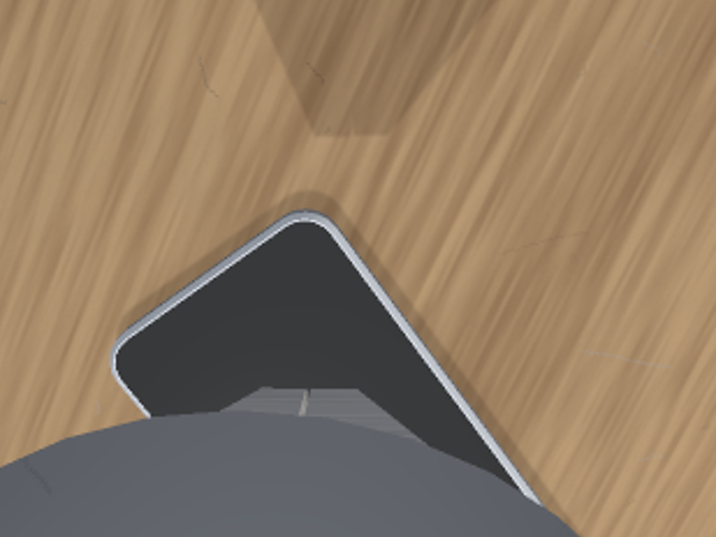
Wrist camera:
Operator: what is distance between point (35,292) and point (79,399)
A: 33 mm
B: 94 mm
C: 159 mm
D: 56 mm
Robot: A
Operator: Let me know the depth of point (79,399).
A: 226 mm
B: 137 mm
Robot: A
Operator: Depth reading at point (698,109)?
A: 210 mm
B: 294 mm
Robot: A
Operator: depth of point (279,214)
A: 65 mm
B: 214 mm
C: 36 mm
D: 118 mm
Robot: B
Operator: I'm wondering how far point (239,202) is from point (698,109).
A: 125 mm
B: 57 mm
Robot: A
